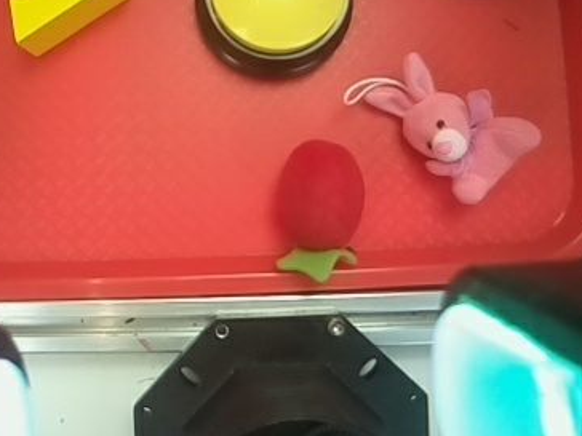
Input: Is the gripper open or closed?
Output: The gripper is open.
Input: Which lies at a shorter distance from the camera: pixel <322, 435> or pixel <570, 229>?
Output: pixel <322, 435>
Input: At what distance from the camera does the strawberry at <320, 197> appear?
Output: approximately 261 millimeters
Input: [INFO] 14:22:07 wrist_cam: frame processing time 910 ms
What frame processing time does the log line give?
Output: The log gives a frame processing time of 910 ms.
Input: Along the viewing direction, how far away is the pink bunny at <451, 133>?
Output: approximately 270 millimeters
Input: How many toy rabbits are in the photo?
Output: There is one toy rabbit.
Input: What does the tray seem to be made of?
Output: It seems to be made of plastic.
